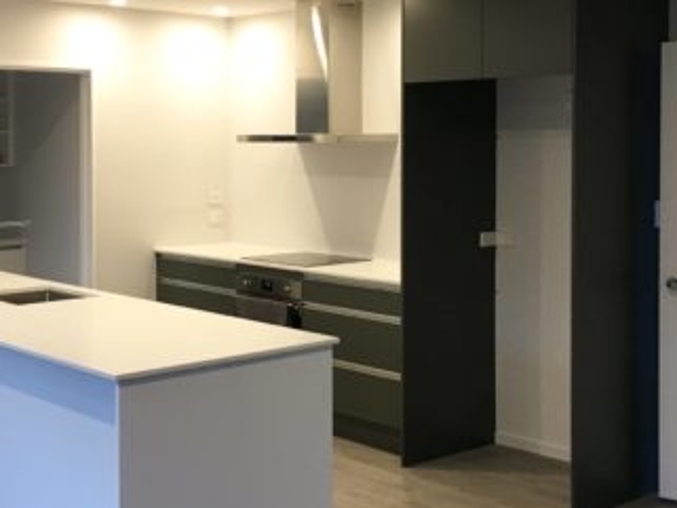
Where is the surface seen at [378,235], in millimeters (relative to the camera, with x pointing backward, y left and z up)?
(-6196, -221, 105)

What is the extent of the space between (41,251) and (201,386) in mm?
4095

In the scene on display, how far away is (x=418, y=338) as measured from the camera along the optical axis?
5.34 meters

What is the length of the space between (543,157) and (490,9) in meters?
0.94

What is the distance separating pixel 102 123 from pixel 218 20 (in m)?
1.05

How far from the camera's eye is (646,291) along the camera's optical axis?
488 centimetres

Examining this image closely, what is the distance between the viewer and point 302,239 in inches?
262

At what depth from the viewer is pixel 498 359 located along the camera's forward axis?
5731 mm

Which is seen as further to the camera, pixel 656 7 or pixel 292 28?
pixel 292 28

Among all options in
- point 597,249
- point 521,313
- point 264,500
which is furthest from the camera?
point 521,313

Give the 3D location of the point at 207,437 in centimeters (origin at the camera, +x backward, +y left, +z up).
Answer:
(-345, 41, -57)

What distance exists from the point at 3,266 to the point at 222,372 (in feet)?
15.2

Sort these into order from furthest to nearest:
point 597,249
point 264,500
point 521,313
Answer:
point 521,313 > point 597,249 > point 264,500

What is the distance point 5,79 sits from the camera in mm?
7792

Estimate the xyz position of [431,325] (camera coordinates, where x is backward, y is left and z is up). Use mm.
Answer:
(-5391, -448, -347)

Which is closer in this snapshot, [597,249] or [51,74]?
[597,249]

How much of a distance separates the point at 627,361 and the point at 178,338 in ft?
6.84

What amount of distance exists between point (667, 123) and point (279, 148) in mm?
2677

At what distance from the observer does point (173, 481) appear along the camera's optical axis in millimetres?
3374

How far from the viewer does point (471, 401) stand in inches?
222

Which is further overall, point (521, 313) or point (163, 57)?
point (163, 57)

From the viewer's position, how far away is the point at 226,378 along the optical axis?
3495mm

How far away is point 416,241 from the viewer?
17.4 feet
